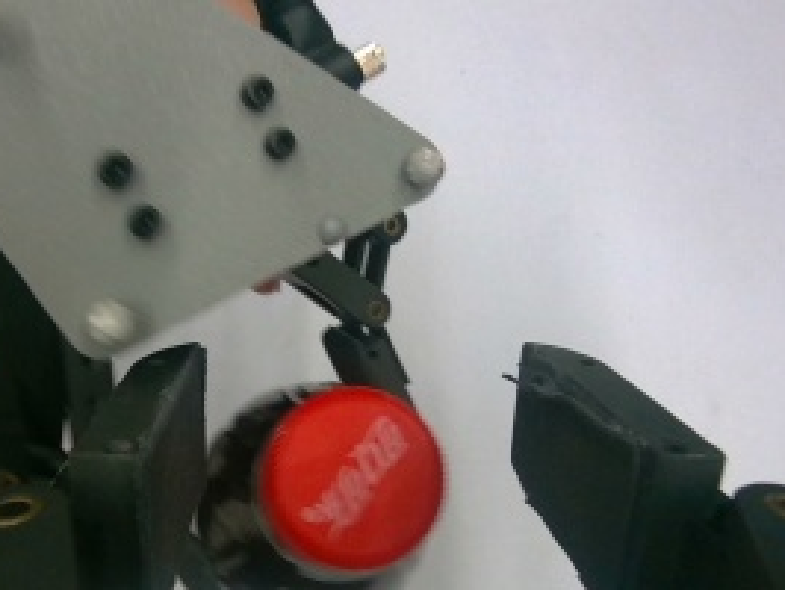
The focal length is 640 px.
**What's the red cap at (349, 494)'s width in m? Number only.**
0.032

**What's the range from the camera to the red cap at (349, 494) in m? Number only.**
0.110

